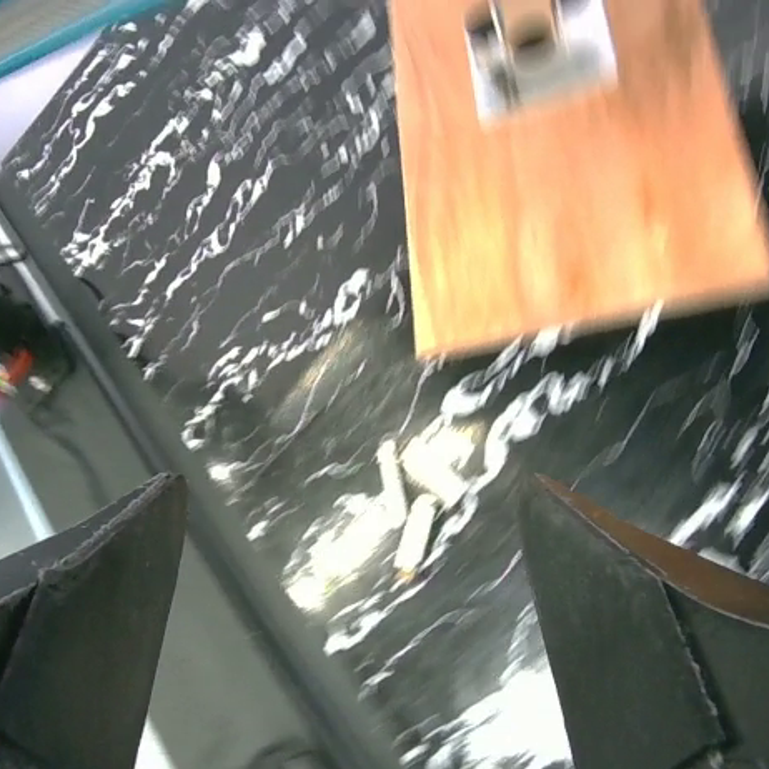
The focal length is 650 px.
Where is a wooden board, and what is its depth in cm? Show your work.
Position in the image: (601, 203)
Edge pixels: (402, 178), (746, 151)
Size in the image = √((746 − 402)² + (178 − 151)²) = 345 px
True size ≈ 23.2 cm
Depth = focal length × true size ÷ size in the image = 650 × 23.2 ÷ 345 = 43.7 cm
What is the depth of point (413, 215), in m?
0.494
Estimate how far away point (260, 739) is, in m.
0.448
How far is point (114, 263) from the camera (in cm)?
65.3
